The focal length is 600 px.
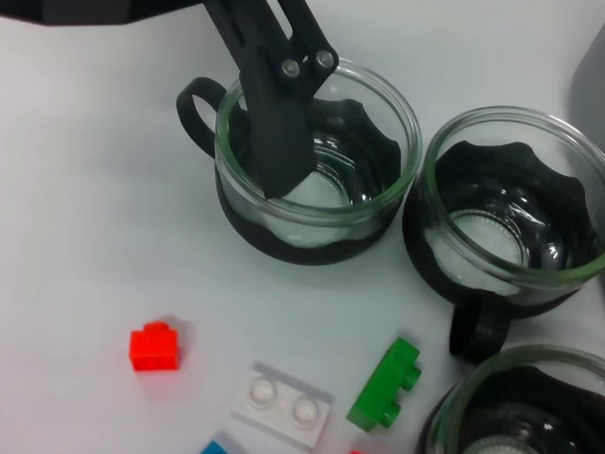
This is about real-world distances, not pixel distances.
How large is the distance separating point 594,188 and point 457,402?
106mm

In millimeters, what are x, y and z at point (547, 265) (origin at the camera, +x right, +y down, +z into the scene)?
(99, 15, 244)

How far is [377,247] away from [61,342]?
12.6 centimetres

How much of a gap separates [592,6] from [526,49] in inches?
2.50

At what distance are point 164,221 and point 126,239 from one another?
17 mm

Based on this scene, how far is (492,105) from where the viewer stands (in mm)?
300

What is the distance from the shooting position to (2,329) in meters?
0.216

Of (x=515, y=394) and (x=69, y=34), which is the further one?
(x=69, y=34)

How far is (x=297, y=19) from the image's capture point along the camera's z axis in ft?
0.570

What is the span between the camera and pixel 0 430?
0.650 ft

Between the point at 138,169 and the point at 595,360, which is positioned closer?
the point at 595,360

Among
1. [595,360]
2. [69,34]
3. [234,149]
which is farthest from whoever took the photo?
[69,34]

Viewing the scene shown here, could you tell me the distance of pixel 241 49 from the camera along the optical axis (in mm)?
172

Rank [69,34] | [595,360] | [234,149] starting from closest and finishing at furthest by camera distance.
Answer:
[595,360], [234,149], [69,34]

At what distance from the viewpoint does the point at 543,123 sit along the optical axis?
0.237 meters

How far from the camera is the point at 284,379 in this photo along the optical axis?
217 millimetres

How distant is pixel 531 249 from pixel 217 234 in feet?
0.425

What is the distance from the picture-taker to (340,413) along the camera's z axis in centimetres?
21.3

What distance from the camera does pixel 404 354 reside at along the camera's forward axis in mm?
213

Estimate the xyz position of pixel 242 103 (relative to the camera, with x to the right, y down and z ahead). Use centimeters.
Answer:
(-2.2, -4.6, 22.5)

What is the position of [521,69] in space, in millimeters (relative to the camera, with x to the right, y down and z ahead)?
(114, -82, 315)

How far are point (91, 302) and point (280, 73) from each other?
115 mm

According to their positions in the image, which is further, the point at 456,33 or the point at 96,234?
the point at 456,33
